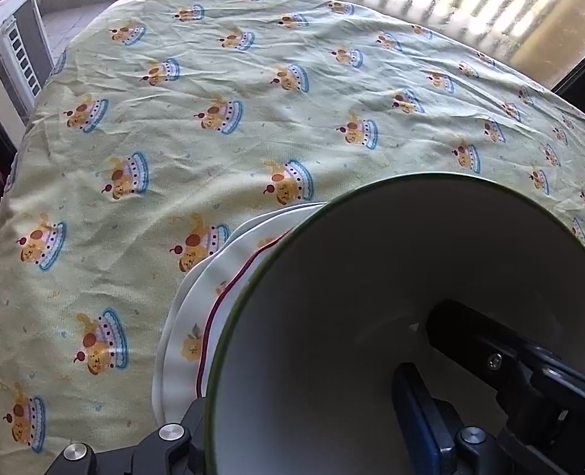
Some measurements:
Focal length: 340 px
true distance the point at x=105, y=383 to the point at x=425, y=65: 0.44 m
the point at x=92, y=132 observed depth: 0.23 m
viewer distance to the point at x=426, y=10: 1.67 m
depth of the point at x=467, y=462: 0.06 m
